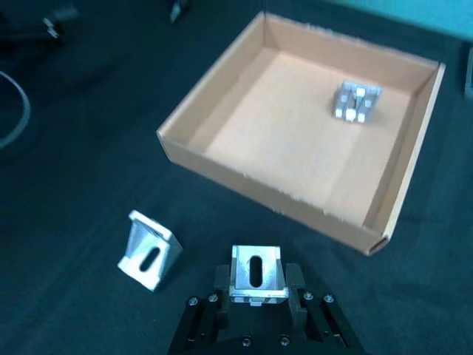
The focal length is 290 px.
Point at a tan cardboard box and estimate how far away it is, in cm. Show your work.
Position in the image: (243, 177)
Edges: (193, 88), (415, 163)
Size in pixels = √((415 - 193)² + (163 - 88)²) = 234 px
Physical size ≈ 20.3 cm
Distance from the camera = focal length × physical size / size in pixels = 290 × 20.3 / 234 = 25.2 cm
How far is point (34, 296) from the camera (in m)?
0.225
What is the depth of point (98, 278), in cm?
23.1
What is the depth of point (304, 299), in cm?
14.0
